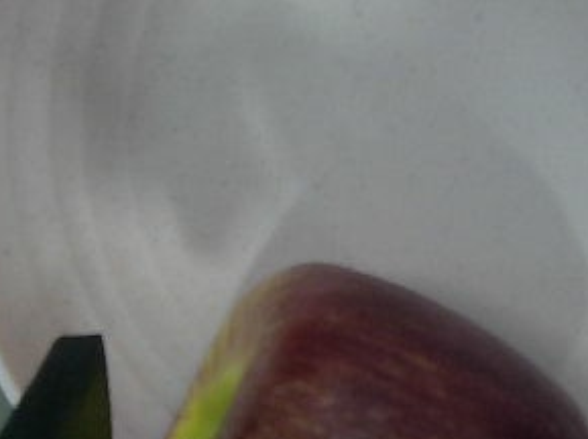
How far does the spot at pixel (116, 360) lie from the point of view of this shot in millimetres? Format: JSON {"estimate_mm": 190}
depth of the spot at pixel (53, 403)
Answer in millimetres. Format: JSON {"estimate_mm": 125}
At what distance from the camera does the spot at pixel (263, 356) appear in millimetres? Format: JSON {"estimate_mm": 139}
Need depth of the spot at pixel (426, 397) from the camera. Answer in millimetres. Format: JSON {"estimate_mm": 129}
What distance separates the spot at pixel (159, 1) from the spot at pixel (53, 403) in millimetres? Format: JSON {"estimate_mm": 78}
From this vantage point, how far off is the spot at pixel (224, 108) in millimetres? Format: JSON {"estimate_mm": 179}
